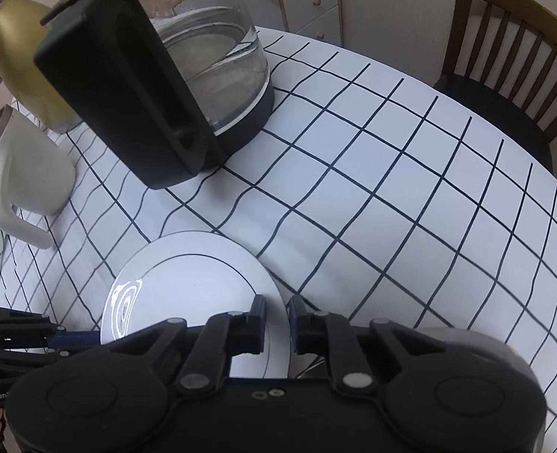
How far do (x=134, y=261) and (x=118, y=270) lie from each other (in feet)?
0.118

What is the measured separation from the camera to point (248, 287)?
0.563 feet

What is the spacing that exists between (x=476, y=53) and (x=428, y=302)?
818mm

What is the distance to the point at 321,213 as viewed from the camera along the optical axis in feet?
0.648

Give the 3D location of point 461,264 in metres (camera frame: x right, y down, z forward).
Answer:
(0.131, 0.026, 0.166)

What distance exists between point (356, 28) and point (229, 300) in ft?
3.404

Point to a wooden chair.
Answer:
(513, 69)

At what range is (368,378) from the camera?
5.5cm

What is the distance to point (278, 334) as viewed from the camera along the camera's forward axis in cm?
15.3

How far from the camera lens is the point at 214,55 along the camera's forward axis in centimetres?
15.1

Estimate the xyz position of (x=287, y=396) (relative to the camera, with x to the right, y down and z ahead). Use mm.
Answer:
(2, 36, 51)

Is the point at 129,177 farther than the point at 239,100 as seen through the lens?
Yes

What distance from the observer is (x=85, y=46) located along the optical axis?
66 mm

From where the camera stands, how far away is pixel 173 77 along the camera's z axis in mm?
123

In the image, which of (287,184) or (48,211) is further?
(48,211)

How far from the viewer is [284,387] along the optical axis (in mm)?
53

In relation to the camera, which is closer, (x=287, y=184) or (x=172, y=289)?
(x=172, y=289)

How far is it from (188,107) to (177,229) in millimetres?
106

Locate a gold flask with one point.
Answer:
(20, 58)
